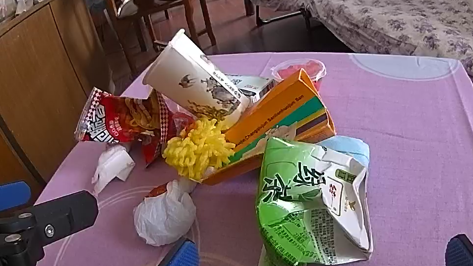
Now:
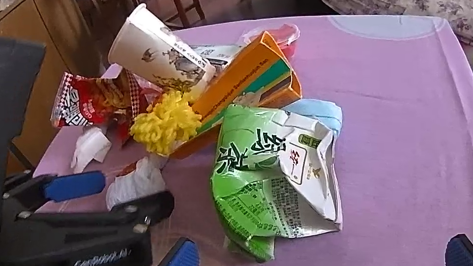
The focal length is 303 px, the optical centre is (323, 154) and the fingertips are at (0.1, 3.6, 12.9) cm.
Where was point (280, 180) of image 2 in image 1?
[319, 211]
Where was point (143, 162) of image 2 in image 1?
[174, 185]
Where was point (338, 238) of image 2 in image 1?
out of view
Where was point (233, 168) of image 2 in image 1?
[277, 198]
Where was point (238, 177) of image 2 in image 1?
[282, 207]
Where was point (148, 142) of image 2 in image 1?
[181, 166]
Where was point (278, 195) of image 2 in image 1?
[316, 225]
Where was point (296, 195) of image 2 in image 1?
[332, 226]
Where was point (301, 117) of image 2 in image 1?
[337, 153]
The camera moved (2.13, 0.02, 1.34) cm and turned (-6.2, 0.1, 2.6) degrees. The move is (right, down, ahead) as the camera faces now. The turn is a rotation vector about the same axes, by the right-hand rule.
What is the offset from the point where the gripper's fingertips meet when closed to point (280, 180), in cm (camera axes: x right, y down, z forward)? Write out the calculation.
Match in image 1: (319, 211)
Lens distortion: small
Corrected for the turn = (319, 211) rotated by (6.2, -0.1, -2.6) degrees = (320, 178)
Shift in x = 320 − 280 = 40 px
Pixels from centre = 320 − 323 = -3 px
Depth = (focal length × move right − pixels from centre × move ahead) ÷ shift = (303 × 2.13 − (-3) × 1.34) ÷ 40 = (645.39 − (-4.02)) ÷ 40 = 649.41 ÷ 40 = 16.2 cm
Right of the camera = (x − centre x) × depth ÷ focal length = (280 − 323) × 16.2 ÷ 303 = -2.3 cm
Down from the camera = (y − centre y) × depth ÷ focal length = (180 − 154) × 16.2 ÷ 303 = 1.4 cm
From the fingertips = (right, down, depth) − fingertips = (-2.3, 1.4, 16.2) − (0.1, 3.6, 12.9) = (-2.4, -2.2, 3.3) cm
Would closing now pinch that exact spot? no
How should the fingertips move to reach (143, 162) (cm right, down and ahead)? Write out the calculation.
Match in image 1: (174, 185)
Lens distortion: too large to triangulate
Estimated depth ≈ 19.9 cm
Right of the camera ≈ -13.5 cm
Down from the camera ≈ 0.6 cm
From the fingertips = (right, down, depth) − fingertips = (-13.5, 0.6, 19.9) − (0.1, 3.6, 12.9) = (-13.6, -3.0, 7.0) cm
Would closing now pinch that exact spot? no
